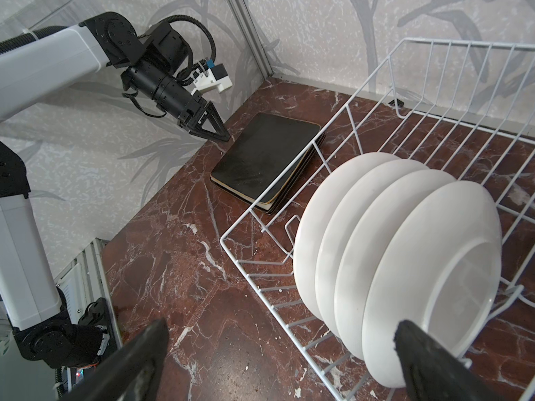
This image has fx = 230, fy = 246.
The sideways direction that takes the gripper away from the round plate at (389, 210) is left.
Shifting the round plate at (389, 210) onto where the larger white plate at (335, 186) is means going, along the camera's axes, 0.04 metres to the left, 0.02 metres up and 0.03 metres forward.
